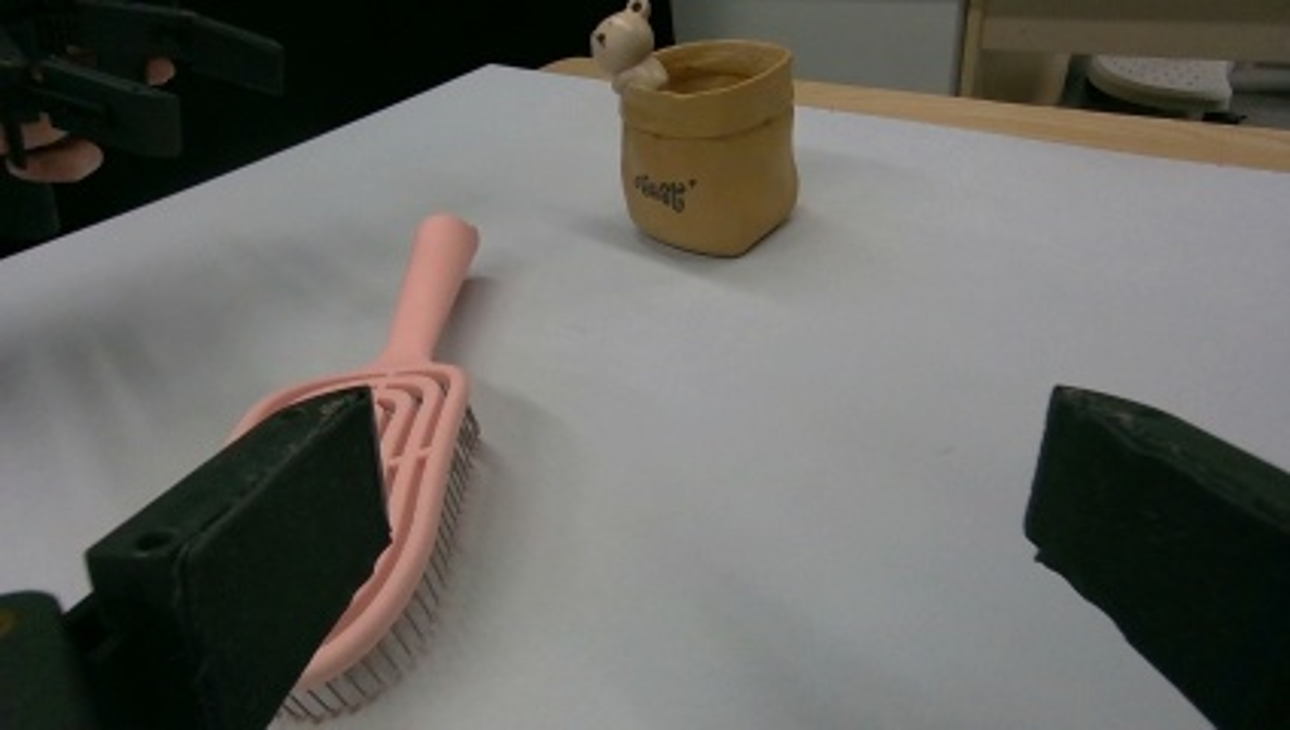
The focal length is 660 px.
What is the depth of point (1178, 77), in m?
1.490
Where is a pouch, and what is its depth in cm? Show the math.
Pixel: (716, 144)
Opposite edges: (622, 131), (792, 123)
Size in pixels = √((792 - 622)² + (131 - 123)²) = 170 px
Real size ≈ 7.5 cm
Depth = focal length · real size / size in pixels = 660 · 7.5 / 170 = 29.1 cm
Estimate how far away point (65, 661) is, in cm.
5.1
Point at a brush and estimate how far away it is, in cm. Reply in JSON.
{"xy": [412, 351], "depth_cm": 25.4}
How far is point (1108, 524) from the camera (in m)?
0.069
